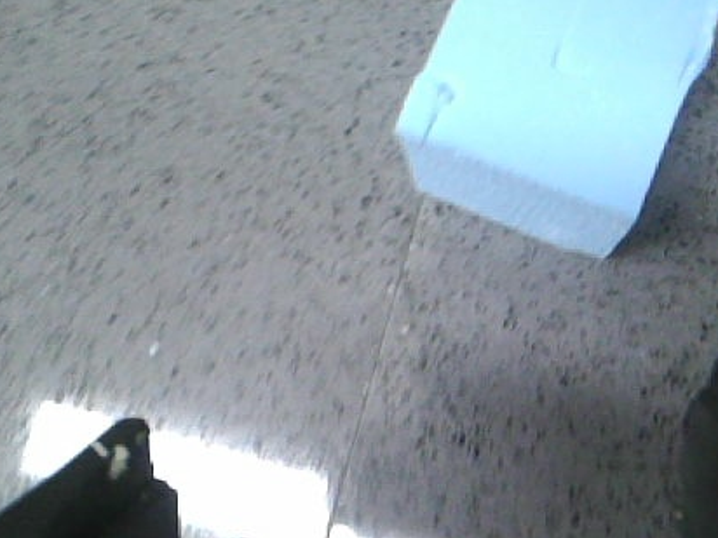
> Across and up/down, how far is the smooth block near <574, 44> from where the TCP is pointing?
I'd say 3.6 cm to the right and 4.3 cm up.
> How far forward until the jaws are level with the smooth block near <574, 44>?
Estimated 10.8 cm.
